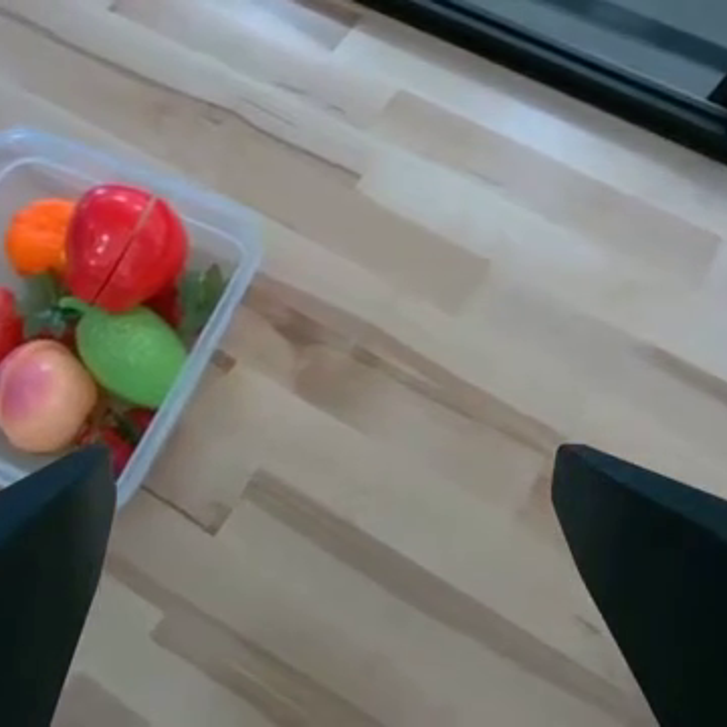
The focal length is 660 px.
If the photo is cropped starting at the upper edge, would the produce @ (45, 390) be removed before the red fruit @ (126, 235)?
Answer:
No
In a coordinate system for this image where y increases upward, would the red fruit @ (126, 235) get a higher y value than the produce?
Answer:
Yes
